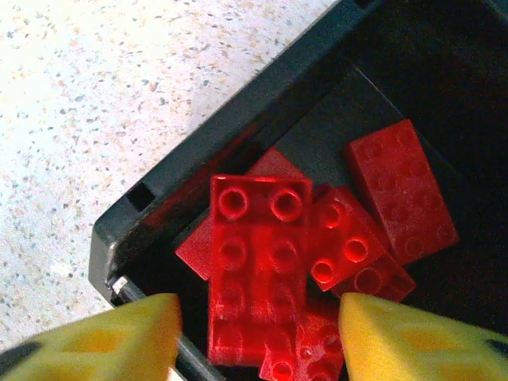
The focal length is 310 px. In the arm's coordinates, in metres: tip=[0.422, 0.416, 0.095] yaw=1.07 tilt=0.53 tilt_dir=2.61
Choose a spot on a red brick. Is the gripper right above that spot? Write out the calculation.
Red brick: pixel (258, 263)
Where the gripper would land: (259, 301)
Gap right in the picture: about 0.000 m
Gap up in the picture: about 0.013 m
Picture right, in the arm's axes = (cos(yaw), sin(yaw)) = (cos(1.07), sin(1.07)) = (0.480, 0.877)
Picture up, in the arm's axes = (-sin(yaw), cos(yaw)) = (-0.877, 0.480)
Move = gap right * picture right + gap up * picture up = 0.000 * (0.480, 0.877) + 0.013 * (-0.877, 0.480) = (-0.011, 0.006) m
Target = tip + move = (0.422, 0.416) + (-0.011, 0.006) = (0.411, 0.422) m
Length of the move = sqrt((-0.011)^2 + 0.006^2) = 0.013 m
Lined up (within 0.02 m)? 0.013 < 0.02, so yes
